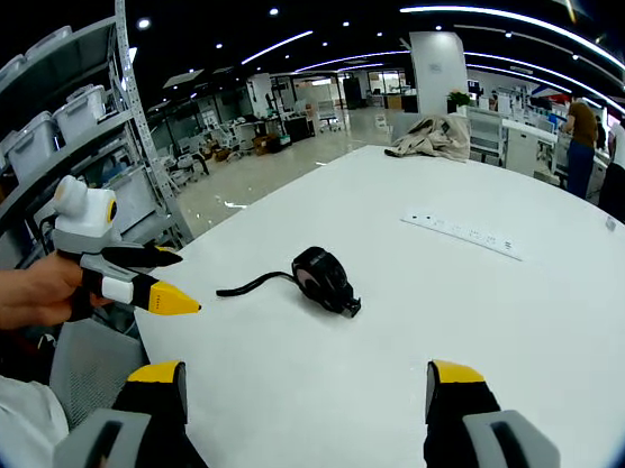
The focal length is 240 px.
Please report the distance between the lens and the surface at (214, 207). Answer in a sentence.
The surface at (214, 207) lies at roughly 2.890 metres from the camera.

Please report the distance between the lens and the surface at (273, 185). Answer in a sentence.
The surface at (273, 185) lies at roughly 3.043 metres from the camera.

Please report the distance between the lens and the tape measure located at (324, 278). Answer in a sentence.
The tape measure located at (324, 278) lies at roughly 0.317 metres from the camera.

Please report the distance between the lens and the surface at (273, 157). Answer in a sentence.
The surface at (273, 157) lies at roughly 4.300 metres from the camera.

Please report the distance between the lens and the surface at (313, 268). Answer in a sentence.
The surface at (313, 268) lies at roughly 0.321 metres from the camera.

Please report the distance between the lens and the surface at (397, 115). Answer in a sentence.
The surface at (397, 115) lies at roughly 1.176 metres from the camera.

